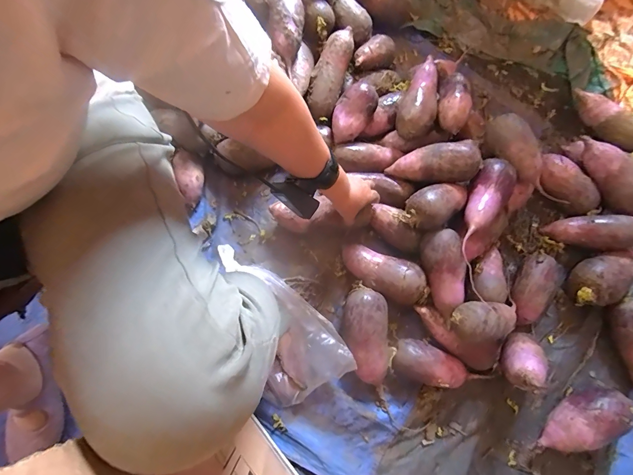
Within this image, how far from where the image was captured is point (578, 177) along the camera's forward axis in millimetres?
656

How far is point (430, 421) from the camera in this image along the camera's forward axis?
59.7cm

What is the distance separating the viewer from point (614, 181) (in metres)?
0.627

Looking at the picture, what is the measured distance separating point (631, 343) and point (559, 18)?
746 millimetres

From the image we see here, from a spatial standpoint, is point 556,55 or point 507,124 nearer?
point 507,124

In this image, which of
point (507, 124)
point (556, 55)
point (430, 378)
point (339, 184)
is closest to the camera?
point (339, 184)

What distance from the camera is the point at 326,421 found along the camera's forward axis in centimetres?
59.5

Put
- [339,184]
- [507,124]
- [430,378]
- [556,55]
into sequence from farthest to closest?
1. [556,55]
2. [507,124]
3. [430,378]
4. [339,184]

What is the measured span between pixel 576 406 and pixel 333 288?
0.460 metres

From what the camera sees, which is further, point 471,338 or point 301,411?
point 301,411

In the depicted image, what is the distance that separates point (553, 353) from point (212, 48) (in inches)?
29.45

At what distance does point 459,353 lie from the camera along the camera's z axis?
0.582 metres

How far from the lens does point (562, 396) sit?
61.2 cm

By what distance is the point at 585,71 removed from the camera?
75.3 cm

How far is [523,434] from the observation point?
59.0 centimetres

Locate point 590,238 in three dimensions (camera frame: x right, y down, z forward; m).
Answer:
(0.523, 0.001, 0.632)

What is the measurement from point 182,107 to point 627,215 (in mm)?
806

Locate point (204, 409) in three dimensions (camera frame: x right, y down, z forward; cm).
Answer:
(-6.5, 10.0, 19.3)

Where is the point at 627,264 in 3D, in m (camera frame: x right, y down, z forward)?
(0.570, 0.050, 0.607)

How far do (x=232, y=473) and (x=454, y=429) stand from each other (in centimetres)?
42.3

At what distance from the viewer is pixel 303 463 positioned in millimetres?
568

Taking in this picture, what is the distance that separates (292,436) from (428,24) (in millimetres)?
930

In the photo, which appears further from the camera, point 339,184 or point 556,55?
point 556,55
